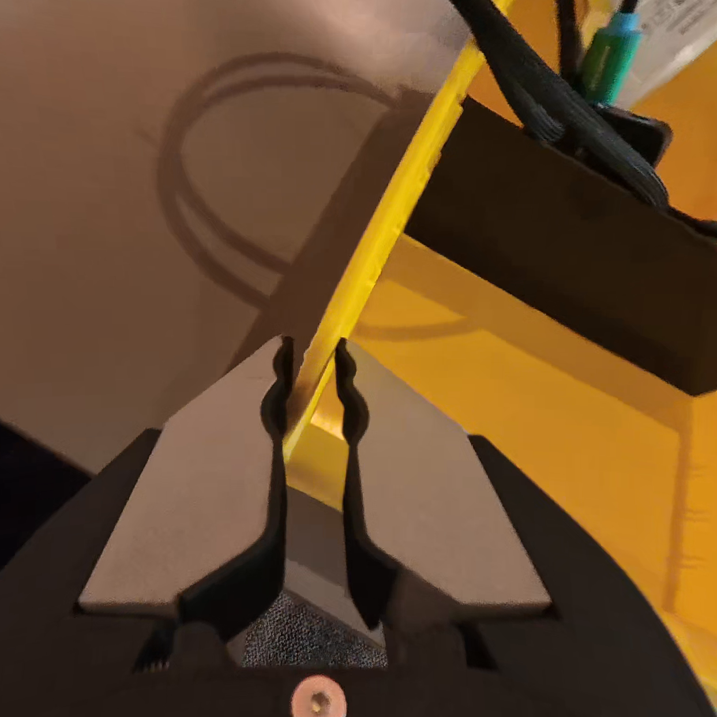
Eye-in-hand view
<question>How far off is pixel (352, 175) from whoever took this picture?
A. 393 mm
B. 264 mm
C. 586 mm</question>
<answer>B. 264 mm</answer>
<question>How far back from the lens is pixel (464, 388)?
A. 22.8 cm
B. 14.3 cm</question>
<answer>A. 22.8 cm</answer>
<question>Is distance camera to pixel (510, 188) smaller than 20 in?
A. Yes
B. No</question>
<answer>A. Yes</answer>
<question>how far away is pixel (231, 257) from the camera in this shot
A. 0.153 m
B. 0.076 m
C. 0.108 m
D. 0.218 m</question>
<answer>D. 0.218 m</answer>
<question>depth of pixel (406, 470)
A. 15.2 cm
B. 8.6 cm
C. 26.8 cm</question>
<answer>B. 8.6 cm</answer>
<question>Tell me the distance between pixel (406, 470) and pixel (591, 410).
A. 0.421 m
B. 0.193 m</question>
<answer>B. 0.193 m</answer>
